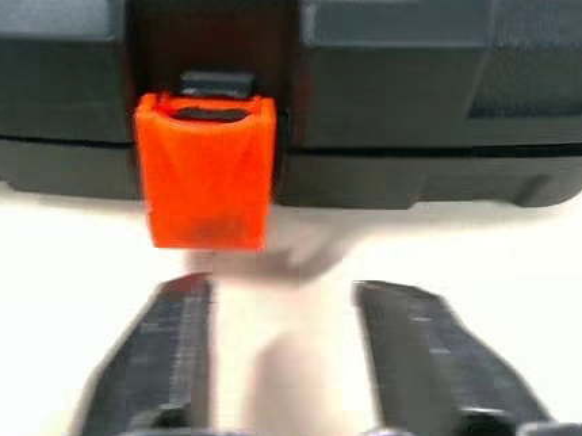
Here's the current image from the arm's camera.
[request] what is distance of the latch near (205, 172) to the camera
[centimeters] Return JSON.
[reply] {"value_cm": 10.9}
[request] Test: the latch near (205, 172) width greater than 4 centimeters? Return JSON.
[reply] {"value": false}
